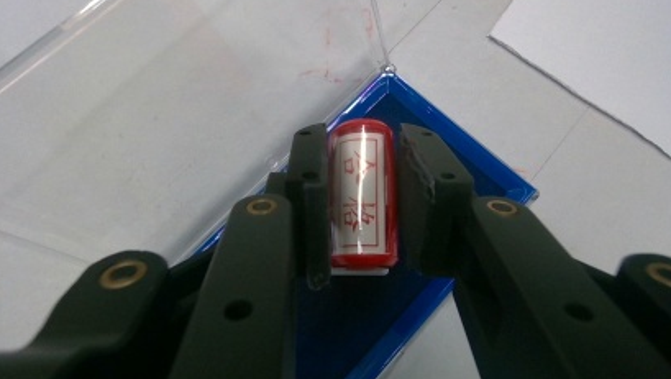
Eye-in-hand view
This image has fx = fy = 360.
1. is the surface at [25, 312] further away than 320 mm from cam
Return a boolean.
false
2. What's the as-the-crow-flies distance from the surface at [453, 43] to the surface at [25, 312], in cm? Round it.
Around 23 cm, point to point.
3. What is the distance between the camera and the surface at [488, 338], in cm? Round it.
It's roughly 7 cm from the lens.
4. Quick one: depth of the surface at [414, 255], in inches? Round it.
About 4 in.
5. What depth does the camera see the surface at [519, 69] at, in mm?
174 mm, roughly.
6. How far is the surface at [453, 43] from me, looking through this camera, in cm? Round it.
I'd say 18 cm.
